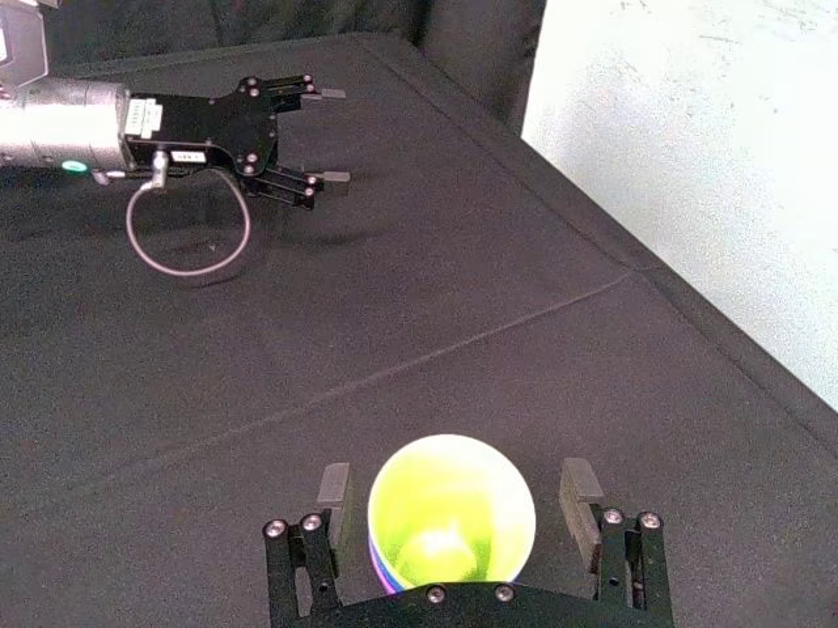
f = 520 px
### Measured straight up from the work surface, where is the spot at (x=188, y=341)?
0.000 m

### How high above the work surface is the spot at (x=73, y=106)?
0.132 m

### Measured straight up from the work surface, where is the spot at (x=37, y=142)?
0.115 m

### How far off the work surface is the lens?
0.297 m

